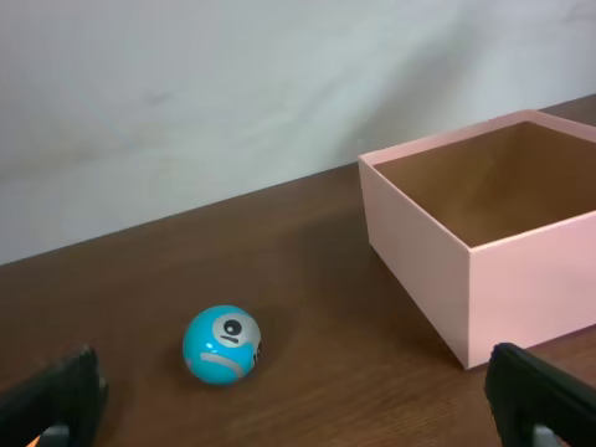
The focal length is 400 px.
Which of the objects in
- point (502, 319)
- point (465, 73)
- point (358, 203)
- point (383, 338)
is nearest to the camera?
point (502, 319)

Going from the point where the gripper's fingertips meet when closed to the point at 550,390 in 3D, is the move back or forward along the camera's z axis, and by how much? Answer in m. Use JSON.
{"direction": "back", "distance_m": 0.023}

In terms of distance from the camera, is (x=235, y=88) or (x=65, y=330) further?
(x=235, y=88)

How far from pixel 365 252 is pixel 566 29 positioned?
0.53 meters

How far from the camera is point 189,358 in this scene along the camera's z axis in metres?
0.29

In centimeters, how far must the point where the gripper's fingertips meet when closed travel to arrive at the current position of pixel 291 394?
22.1

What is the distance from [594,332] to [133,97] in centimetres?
55.4

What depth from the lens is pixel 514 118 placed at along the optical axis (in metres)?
0.41

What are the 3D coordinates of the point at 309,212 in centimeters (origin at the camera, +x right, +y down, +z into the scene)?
(1.5, -1.4, 53.4)

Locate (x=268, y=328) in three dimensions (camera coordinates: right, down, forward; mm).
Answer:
(-26, 94, 363)

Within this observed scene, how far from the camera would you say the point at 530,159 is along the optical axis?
412mm

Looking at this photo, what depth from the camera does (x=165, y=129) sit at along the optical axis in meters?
0.56

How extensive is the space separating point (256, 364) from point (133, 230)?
0.36 metres

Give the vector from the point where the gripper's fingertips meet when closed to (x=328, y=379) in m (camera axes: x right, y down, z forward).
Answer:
(0.023, 0.083, 0.206)

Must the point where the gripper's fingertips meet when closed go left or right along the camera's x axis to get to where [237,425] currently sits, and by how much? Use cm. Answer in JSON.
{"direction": "left", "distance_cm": 4.2}

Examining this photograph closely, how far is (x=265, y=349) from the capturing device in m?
0.34

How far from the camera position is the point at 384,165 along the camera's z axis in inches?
15.71

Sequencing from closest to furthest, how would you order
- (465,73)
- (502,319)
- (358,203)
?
(502,319) < (358,203) < (465,73)

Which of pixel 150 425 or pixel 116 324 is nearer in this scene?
pixel 150 425

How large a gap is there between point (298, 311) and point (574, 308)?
21.6cm

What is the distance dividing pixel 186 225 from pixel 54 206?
0.625 feet

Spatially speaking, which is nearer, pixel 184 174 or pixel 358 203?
pixel 358 203

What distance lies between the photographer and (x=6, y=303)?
492 millimetres

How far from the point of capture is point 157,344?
1.227ft

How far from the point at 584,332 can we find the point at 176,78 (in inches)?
20.43

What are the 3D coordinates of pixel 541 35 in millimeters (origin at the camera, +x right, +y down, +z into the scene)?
(381, -294, 623)

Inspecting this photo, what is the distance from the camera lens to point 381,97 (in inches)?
23.99
